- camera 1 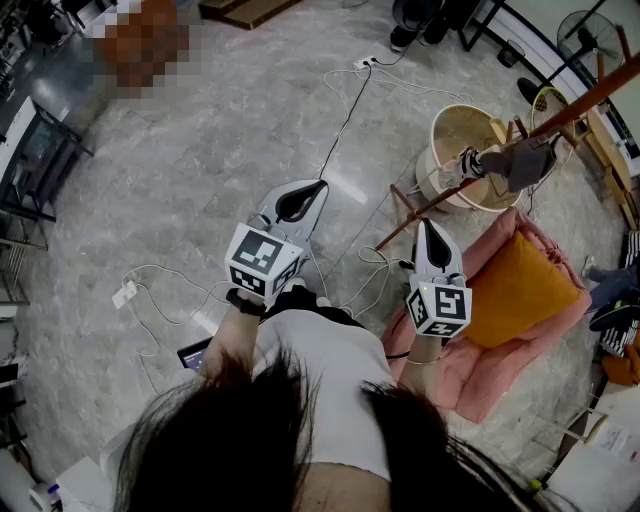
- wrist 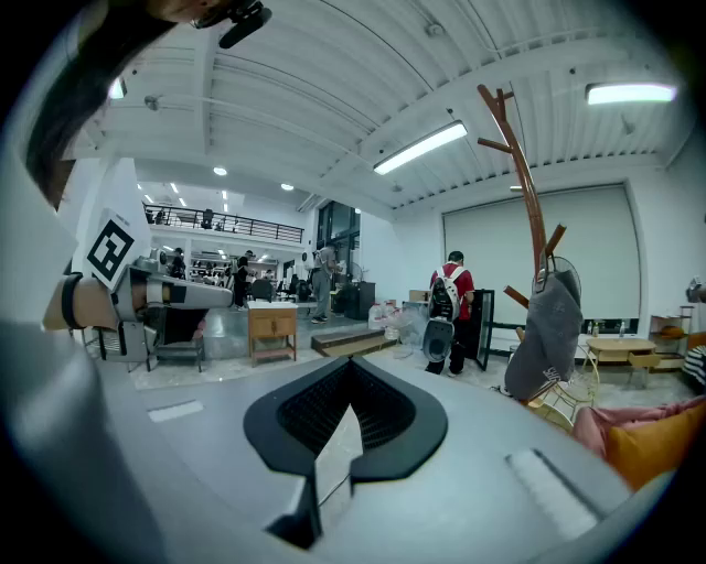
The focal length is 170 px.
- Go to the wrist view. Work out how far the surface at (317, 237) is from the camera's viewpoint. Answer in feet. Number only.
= 22
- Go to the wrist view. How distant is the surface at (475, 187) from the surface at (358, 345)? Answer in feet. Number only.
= 11
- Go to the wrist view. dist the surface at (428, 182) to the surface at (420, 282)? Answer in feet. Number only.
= 7
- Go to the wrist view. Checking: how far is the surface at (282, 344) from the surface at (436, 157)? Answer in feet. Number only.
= 12
